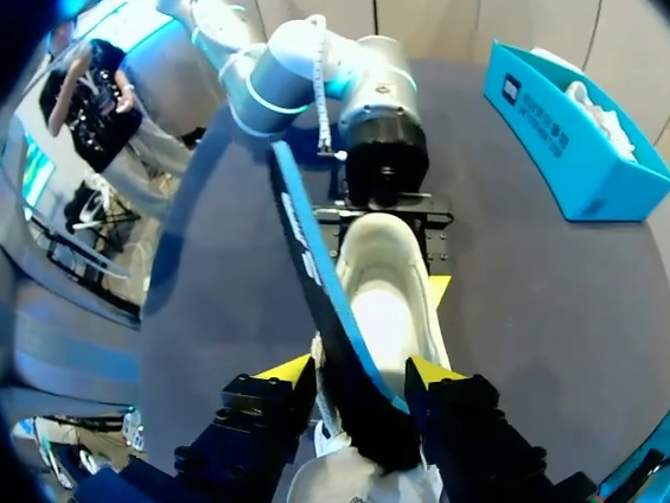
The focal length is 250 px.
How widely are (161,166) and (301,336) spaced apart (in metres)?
1.56

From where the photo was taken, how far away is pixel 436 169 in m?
0.32

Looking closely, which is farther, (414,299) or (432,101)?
(432,101)

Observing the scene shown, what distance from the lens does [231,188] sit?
0.37 m

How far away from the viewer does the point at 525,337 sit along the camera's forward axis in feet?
0.64

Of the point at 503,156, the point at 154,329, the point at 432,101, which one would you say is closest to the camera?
the point at 154,329

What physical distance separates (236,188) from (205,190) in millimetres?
69

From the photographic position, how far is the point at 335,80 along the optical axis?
0.25 m

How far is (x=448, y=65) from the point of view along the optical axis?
503 mm

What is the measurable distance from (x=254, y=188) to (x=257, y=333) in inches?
8.43

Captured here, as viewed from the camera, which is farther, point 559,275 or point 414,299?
point 559,275

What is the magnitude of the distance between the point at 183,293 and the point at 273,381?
0.28m

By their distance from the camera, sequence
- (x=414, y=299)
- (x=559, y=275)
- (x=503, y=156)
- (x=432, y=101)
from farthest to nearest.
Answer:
(x=432, y=101) → (x=503, y=156) → (x=559, y=275) → (x=414, y=299)

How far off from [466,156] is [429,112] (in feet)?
0.44

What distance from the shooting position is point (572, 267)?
21.3 centimetres

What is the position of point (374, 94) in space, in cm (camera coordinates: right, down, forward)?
(3.7, -17.0, 22.8)

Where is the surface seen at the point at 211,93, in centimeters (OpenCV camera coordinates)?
(-98.4, -122.3, 147.3)

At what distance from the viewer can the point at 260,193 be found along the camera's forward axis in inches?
13.65

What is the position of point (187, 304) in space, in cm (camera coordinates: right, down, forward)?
(-19.7, 6.6, 28.5)

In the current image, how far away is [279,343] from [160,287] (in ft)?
0.72

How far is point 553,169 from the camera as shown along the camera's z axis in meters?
0.26

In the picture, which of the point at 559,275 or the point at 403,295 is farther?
the point at 559,275

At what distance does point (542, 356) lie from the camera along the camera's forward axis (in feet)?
0.59
